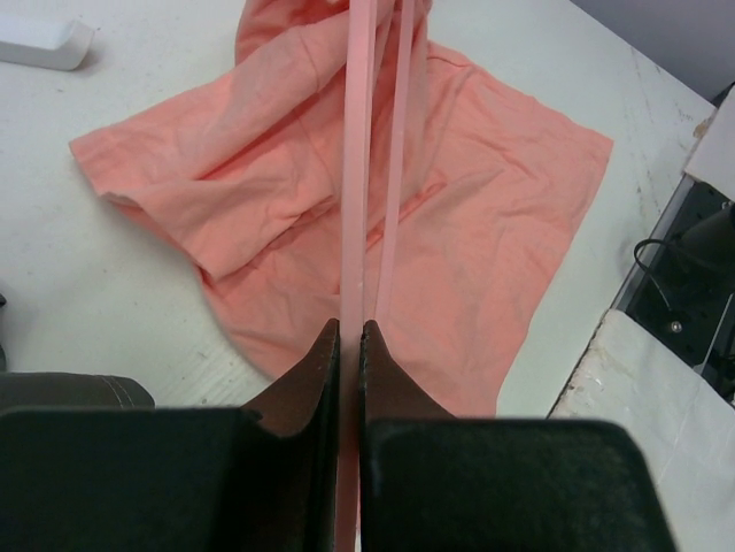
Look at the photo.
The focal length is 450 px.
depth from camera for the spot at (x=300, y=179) 31.4 centimetres.
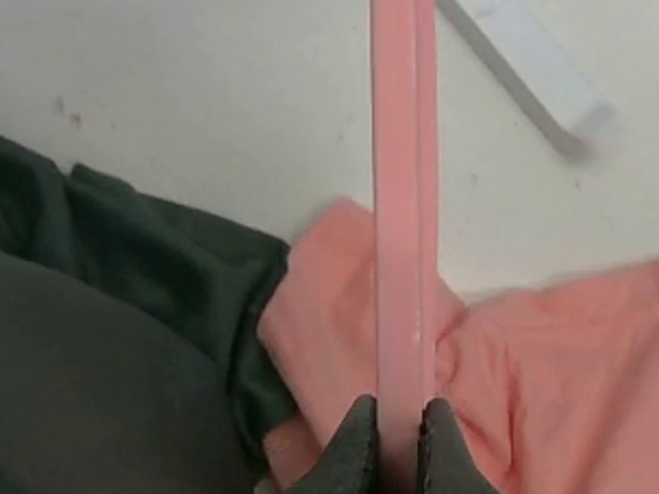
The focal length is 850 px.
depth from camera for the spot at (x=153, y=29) 47.1 centimetres.
